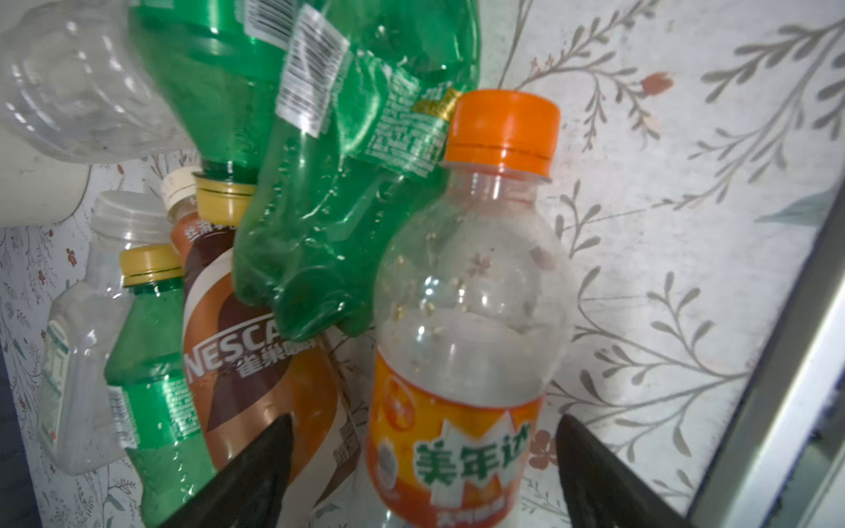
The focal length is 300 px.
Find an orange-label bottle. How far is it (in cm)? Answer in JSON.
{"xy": [447, 452], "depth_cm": 7.8}
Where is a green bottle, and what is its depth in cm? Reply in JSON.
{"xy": [156, 424], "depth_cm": 14.6}
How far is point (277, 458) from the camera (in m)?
0.09
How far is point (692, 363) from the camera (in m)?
0.10
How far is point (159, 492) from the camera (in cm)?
15.3
